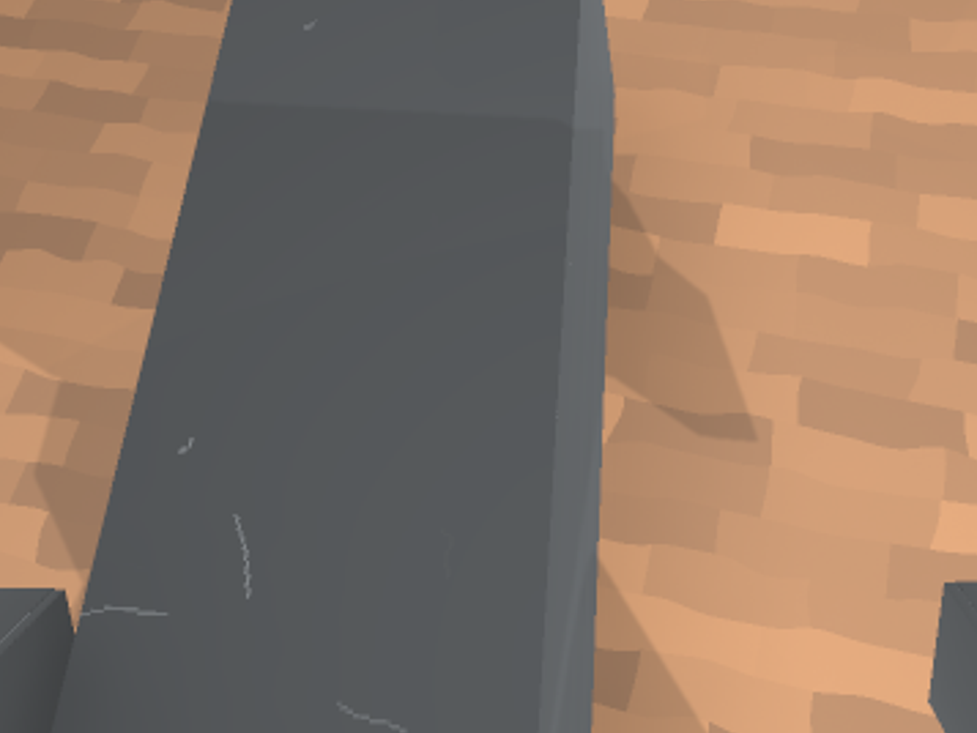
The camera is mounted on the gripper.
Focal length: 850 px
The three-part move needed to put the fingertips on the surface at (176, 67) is 3.5 in to the left, 2.7 in up and 5.0 in forward.
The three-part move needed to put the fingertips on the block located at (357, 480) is 0.7 in to the left, 0.9 in up and 0.1 in forward.
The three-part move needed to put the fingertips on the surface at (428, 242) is 0.4 in to the left, 1.9 in up and 0.9 in forward.
